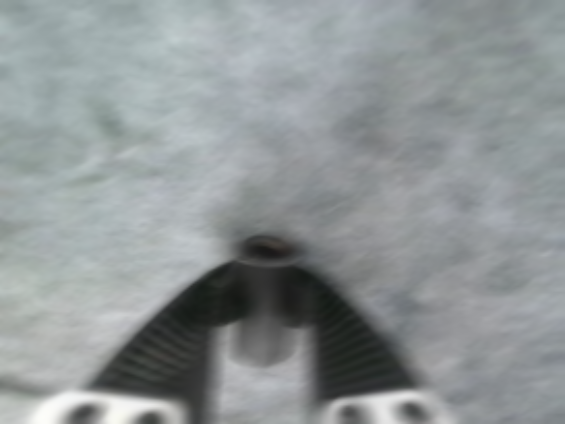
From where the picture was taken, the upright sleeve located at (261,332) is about 11.0 cm away.
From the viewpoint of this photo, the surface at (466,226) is 11.6 cm away.
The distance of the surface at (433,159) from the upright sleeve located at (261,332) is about 6.7 cm.
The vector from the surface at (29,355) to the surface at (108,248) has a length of 5.0 cm.
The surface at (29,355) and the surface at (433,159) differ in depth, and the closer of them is the surface at (433,159).
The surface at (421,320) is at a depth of 12.5 cm.
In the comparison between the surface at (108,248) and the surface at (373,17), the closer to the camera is the surface at (373,17).
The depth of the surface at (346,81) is 10.5 cm.
